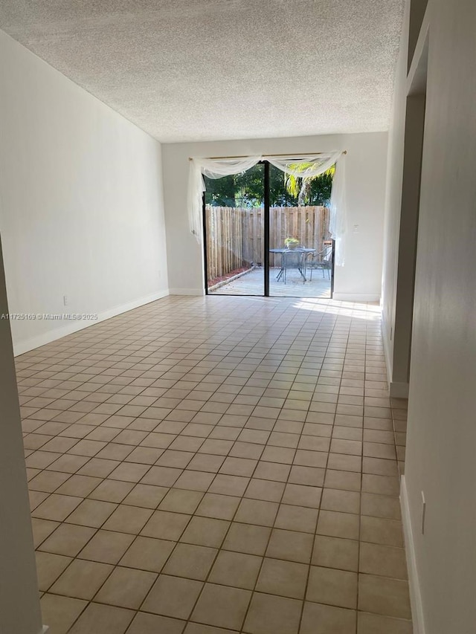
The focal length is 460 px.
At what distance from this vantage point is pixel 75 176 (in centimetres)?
509

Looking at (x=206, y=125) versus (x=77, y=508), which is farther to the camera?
(x=206, y=125)

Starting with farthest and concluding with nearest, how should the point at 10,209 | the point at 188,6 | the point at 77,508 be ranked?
the point at 10,209 → the point at 188,6 → the point at 77,508

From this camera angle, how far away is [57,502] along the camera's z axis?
6.59 ft

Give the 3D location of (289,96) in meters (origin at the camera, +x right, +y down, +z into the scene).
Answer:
(0.59, -2.51, 5.22)

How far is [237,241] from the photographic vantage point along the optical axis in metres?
7.83

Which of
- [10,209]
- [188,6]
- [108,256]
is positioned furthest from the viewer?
[108,256]

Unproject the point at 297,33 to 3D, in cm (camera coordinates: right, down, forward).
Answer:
(48, -229, 370)

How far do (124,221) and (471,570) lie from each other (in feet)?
20.2

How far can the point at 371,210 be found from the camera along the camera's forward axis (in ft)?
22.9

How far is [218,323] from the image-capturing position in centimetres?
561

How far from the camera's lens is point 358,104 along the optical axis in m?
5.50

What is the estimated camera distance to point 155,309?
664 cm

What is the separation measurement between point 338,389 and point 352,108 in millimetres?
3931

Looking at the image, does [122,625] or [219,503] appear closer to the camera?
[122,625]

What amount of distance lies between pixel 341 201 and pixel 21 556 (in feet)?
21.8

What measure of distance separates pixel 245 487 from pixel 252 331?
315 cm

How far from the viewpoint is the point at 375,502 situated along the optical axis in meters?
1.97

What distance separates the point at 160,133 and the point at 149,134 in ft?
0.71

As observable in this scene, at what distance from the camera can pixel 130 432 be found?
2.67 metres

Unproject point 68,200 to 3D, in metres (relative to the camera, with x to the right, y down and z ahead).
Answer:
(-1.85, -1.27, 4.97)

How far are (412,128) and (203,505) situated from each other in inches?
97.6

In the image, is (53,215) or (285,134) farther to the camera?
(285,134)
